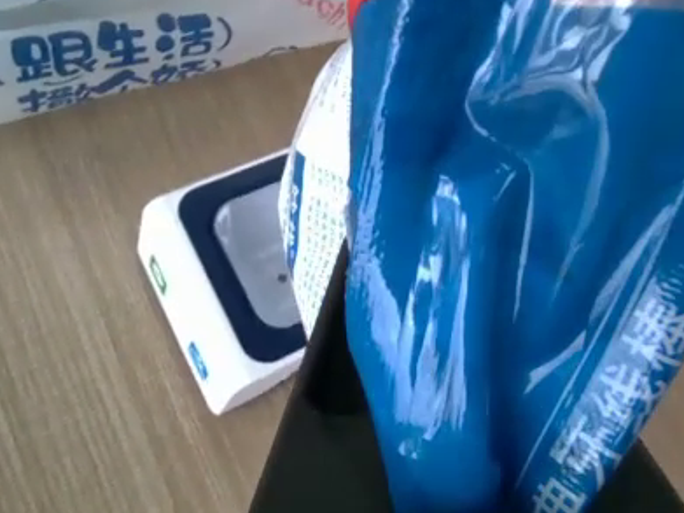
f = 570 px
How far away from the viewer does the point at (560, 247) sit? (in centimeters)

6.0cm

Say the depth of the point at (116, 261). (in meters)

0.284m

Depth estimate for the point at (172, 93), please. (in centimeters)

33.3cm

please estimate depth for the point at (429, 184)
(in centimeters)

6.5cm

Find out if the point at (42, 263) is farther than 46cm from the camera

no

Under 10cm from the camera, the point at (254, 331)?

no

